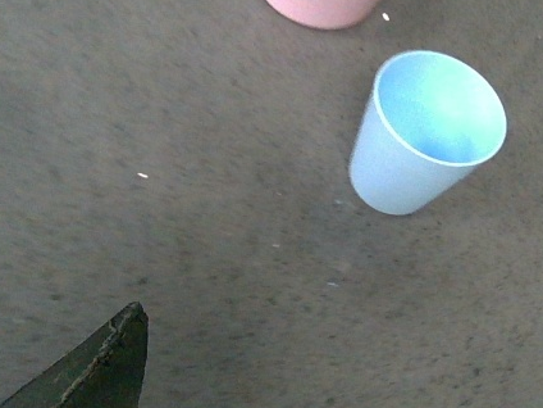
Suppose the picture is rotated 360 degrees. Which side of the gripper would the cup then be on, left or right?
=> Right.
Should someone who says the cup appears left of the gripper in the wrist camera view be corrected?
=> Yes.
